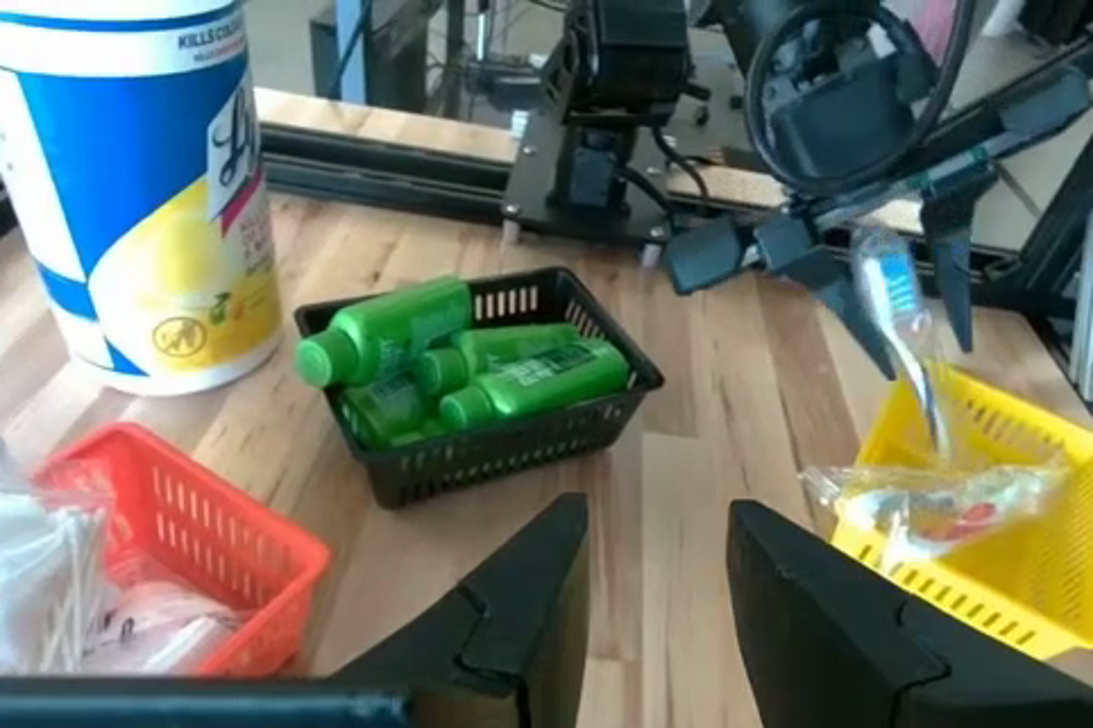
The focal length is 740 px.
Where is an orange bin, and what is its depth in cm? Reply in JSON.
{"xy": [189, 522], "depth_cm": 29.2}
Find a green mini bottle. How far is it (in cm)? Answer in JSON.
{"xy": [386, 329], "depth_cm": 33.5}
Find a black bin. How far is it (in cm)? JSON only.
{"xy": [425, 468], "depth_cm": 33.0}
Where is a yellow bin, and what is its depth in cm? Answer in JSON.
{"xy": [1021, 581], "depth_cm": 37.1}
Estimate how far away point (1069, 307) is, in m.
0.574
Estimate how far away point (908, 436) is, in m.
0.398
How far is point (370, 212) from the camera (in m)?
0.546
